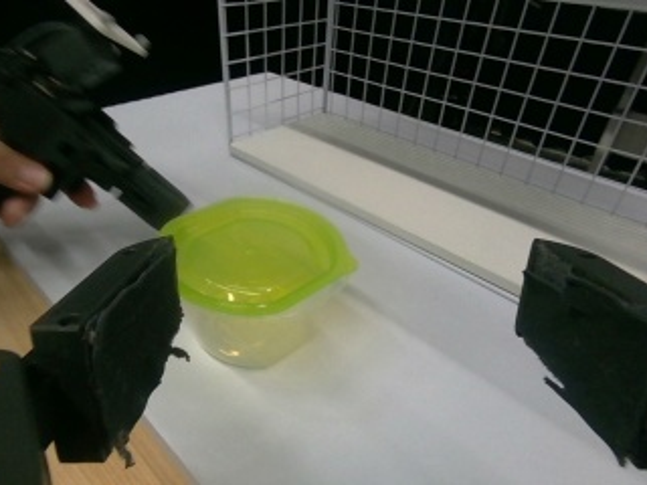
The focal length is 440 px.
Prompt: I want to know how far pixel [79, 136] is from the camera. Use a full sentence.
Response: Measured from the camera, pixel [79, 136] is 24.7 cm away.

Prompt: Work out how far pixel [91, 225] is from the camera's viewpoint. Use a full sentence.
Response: Pixel [91, 225] has a depth from the camera of 35.7 cm.

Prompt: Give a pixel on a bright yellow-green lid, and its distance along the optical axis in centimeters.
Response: [257, 247], 25.1 cm

